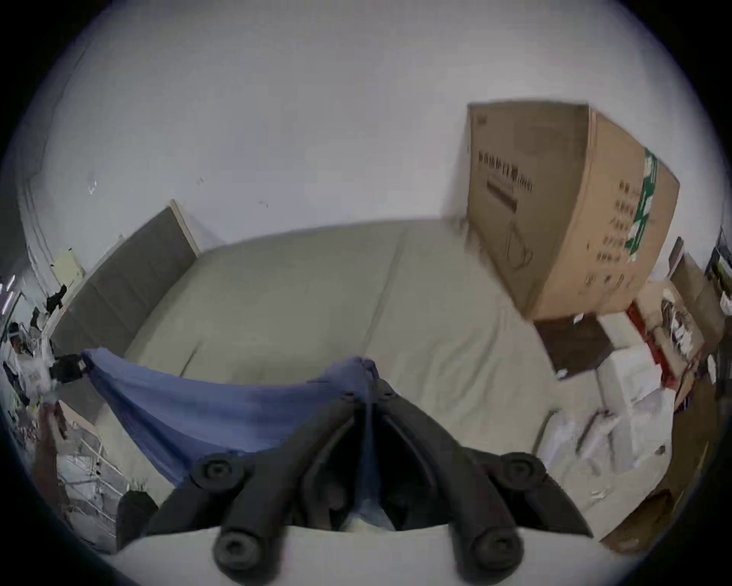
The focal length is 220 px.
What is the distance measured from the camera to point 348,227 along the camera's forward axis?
0.923m

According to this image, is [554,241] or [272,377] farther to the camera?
[272,377]

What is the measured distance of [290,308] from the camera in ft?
1.933

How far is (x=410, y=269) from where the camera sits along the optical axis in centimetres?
64.5

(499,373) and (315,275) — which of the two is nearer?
(499,373)

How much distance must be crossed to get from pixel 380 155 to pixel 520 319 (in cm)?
75.2

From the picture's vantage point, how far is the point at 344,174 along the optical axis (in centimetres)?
80.7

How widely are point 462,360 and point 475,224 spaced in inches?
24.32

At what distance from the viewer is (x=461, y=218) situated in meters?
0.874

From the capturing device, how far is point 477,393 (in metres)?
0.352

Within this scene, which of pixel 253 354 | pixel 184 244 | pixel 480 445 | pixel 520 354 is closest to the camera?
pixel 480 445

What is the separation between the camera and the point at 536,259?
39.8 cm

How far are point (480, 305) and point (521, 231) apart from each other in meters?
0.228

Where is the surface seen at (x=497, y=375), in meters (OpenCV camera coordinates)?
(0.268, 0.168, 0.368)

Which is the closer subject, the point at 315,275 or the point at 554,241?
the point at 554,241

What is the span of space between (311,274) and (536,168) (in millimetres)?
705

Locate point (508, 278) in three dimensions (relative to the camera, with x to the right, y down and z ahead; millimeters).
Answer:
(417, -43, 546)

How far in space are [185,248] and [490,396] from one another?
1.486m

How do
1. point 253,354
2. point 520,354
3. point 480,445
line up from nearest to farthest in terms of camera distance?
point 480,445, point 520,354, point 253,354

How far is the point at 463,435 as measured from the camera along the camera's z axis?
0.301m

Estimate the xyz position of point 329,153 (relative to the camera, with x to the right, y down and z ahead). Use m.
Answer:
(-0.144, -0.560, 0.745)

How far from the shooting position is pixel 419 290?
0.577m

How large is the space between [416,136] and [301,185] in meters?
0.517
